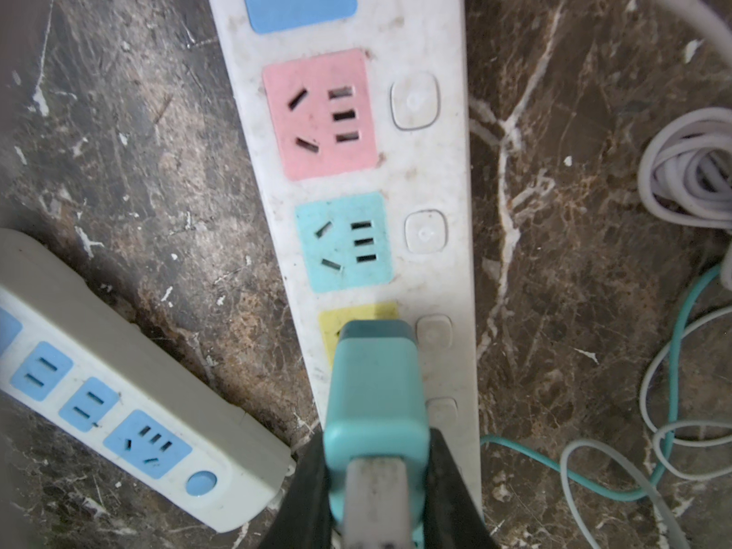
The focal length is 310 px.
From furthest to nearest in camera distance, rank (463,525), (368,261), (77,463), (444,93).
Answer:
(77,463), (368,261), (444,93), (463,525)

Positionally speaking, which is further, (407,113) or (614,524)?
(614,524)

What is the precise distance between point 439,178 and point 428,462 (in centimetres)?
8.4

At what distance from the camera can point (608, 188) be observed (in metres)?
0.14

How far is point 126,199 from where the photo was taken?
147mm

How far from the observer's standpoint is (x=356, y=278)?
124mm

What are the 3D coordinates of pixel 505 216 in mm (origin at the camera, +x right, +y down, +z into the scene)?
(67, -26, 143)

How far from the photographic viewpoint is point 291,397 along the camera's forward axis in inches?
7.27

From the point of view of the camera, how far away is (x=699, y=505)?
207 millimetres

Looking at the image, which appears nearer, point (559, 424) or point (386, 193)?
point (386, 193)

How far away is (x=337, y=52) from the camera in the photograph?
9.8 cm

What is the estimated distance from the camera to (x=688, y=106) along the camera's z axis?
0.409 feet

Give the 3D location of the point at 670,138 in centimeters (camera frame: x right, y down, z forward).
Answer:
(12.1, -5.1, 11.7)

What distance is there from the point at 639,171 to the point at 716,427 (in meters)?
0.18

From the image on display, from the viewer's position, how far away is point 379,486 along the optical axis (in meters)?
0.07

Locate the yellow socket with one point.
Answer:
[362, 314]

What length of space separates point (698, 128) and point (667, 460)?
0.19m

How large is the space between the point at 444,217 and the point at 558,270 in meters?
0.08
